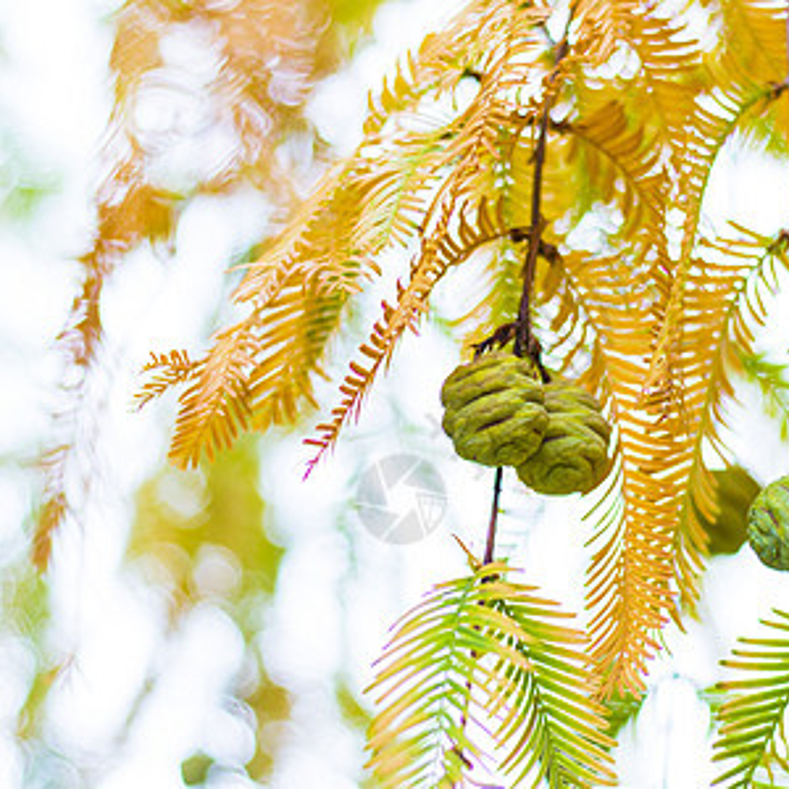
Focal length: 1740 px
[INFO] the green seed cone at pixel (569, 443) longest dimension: 2.0 centimeters
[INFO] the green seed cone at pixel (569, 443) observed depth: 31.7 centimeters
